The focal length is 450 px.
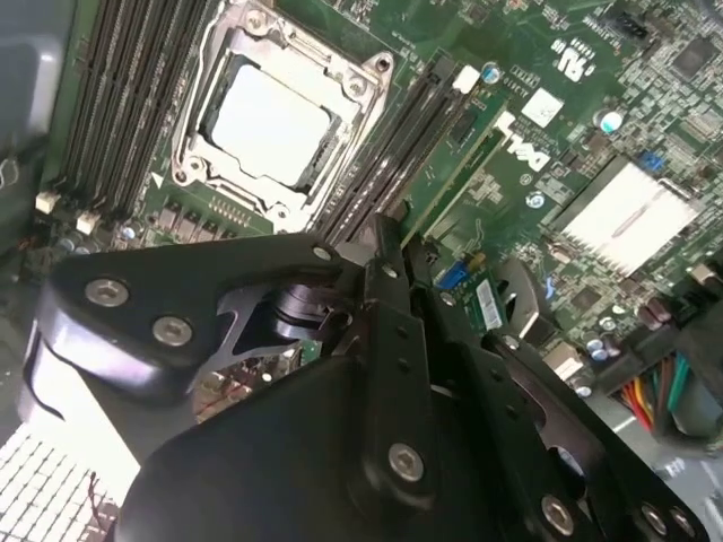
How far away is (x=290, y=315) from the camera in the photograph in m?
0.114

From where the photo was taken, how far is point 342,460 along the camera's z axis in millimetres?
68

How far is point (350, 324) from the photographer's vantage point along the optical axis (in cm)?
10.6

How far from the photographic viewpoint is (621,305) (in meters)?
0.237

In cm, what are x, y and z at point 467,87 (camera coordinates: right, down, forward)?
(4.1, -6.8, 17.0)

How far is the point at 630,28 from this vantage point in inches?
6.49

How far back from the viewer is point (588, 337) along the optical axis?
246mm

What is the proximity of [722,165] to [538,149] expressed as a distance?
0.081 metres

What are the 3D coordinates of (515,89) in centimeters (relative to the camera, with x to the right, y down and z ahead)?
(6.5, -7.4, 18.6)

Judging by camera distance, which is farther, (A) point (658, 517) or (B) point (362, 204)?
(B) point (362, 204)

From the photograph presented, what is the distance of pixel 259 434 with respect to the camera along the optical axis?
0.067m

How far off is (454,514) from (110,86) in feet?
0.696

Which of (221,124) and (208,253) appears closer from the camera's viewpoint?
(208,253)

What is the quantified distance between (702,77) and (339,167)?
0.152 m

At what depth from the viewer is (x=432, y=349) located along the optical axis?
113 mm

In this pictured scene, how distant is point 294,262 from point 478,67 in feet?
0.414

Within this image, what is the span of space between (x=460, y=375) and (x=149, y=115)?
0.180m

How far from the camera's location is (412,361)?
0.088m

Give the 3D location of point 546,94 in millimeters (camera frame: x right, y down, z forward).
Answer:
(77, -72, 185)

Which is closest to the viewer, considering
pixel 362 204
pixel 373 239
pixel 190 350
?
pixel 190 350

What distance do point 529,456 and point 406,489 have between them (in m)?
0.028

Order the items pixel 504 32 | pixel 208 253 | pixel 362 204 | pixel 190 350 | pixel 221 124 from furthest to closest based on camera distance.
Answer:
1. pixel 362 204
2. pixel 221 124
3. pixel 504 32
4. pixel 208 253
5. pixel 190 350

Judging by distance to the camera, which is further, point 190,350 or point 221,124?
point 221,124
